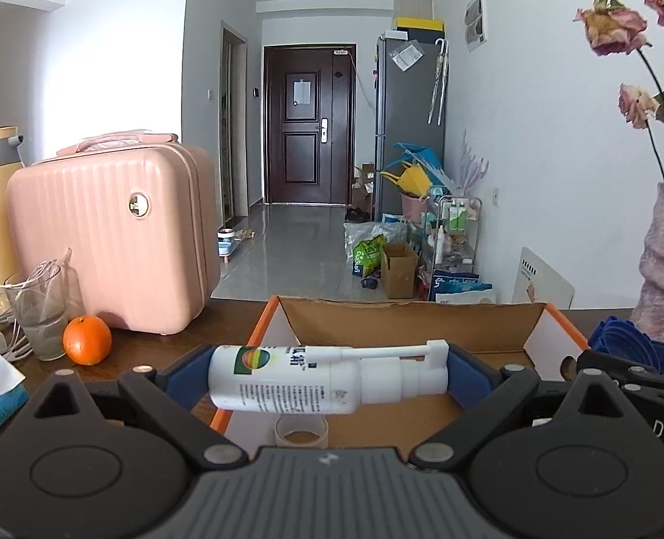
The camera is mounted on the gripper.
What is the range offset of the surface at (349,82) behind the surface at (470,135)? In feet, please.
6.8 ft
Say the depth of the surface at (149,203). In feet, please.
1.2 ft
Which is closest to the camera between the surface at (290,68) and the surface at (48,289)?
The surface at (48,289)
